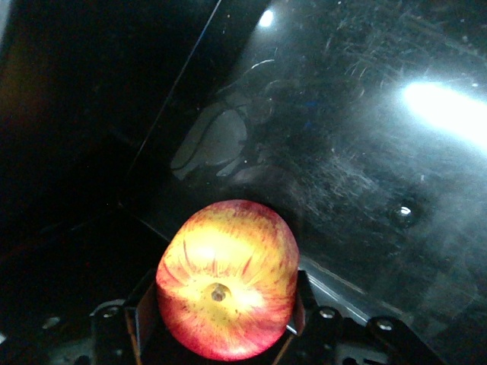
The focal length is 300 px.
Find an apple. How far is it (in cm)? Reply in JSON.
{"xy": [226, 277], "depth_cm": 12.3}
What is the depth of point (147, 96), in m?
0.158
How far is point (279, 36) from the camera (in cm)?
15.3
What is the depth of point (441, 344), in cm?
18.0
